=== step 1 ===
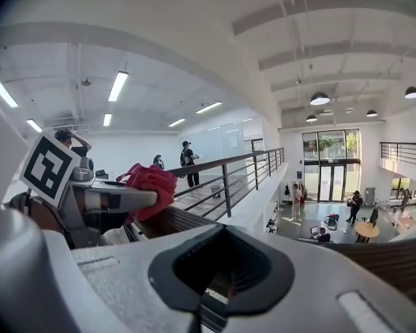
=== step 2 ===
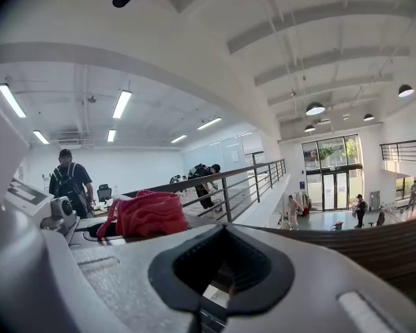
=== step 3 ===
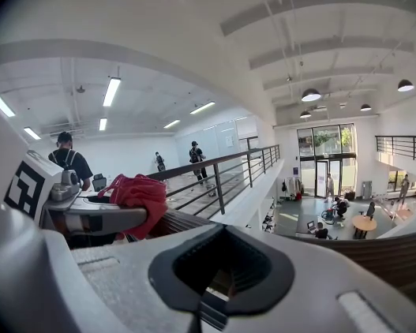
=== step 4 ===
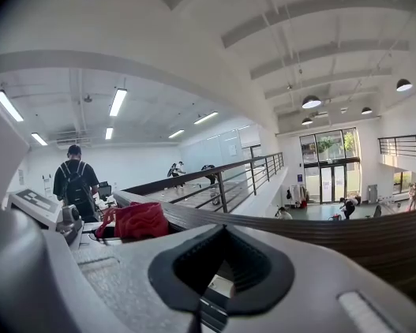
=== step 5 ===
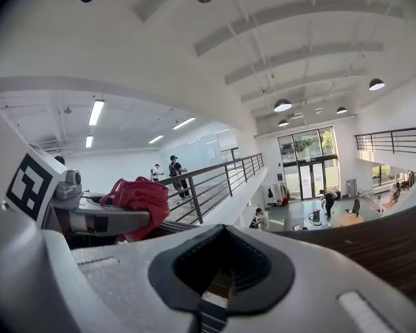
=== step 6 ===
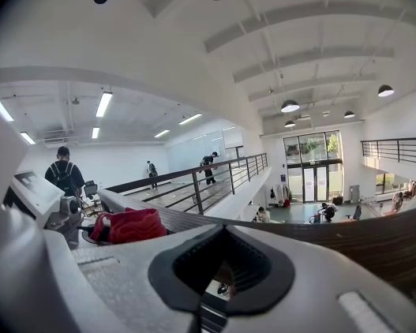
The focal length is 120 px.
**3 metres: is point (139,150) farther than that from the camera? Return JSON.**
{"estimate": true}

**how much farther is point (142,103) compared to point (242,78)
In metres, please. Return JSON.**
{"estimate_m": 0.81}

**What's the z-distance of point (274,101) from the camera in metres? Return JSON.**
{"estimate_m": 4.23}

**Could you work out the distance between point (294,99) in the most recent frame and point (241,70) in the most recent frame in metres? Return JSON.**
{"estimate_m": 3.22}

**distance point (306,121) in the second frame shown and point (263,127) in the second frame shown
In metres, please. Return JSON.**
{"estimate_m": 4.22}

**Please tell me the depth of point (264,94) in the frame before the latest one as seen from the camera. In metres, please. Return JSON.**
{"estimate_m": 3.94}

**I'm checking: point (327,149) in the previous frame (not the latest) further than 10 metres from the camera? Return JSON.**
{"estimate": false}

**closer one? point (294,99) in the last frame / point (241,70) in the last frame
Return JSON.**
{"estimate": "point (241,70) in the last frame"}

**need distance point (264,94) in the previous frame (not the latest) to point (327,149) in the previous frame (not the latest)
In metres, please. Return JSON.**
{"estimate_m": 5.10}

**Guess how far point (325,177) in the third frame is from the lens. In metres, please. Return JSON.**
{"estimate_m": 4.94}

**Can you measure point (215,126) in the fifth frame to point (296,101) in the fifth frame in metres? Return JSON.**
{"estimate_m": 4.08}

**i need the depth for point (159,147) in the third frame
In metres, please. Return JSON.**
{"estimate_m": 6.61}

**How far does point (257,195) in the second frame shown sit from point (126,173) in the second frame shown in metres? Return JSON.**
{"estimate_m": 5.83}

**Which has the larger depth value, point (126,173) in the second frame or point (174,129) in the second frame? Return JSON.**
{"estimate": "point (174,129) in the second frame"}

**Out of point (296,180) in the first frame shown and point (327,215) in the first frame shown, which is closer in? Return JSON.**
{"estimate": "point (327,215) in the first frame shown"}

